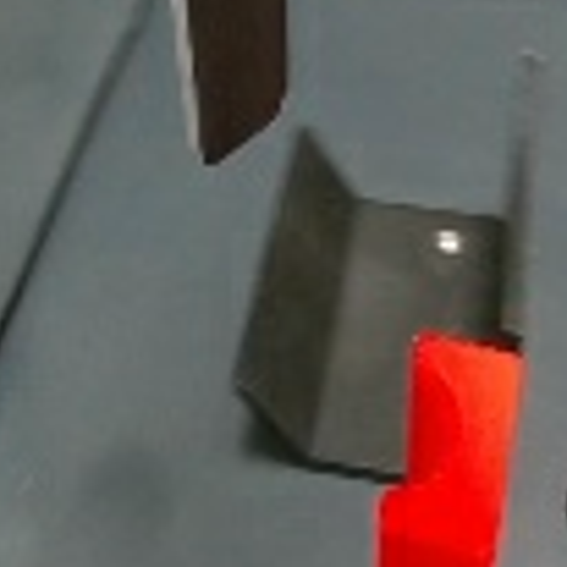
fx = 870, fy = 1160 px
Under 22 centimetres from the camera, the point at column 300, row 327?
No.
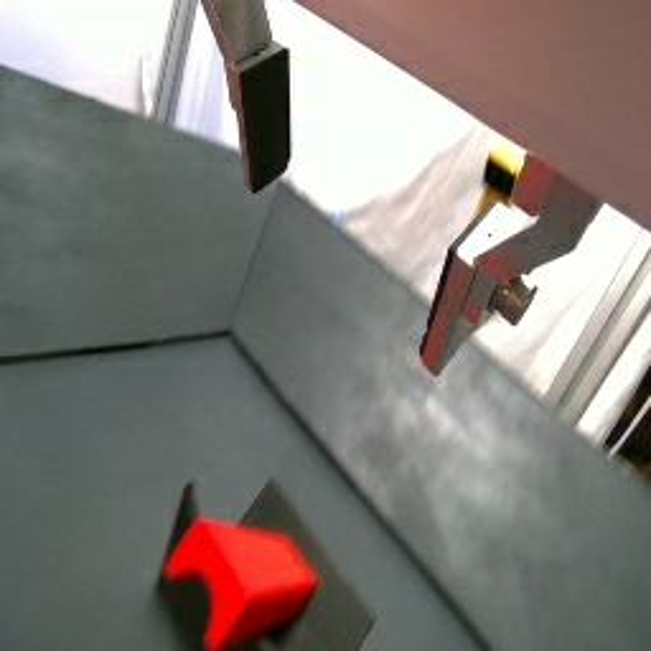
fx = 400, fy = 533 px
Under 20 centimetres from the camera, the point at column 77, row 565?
No.
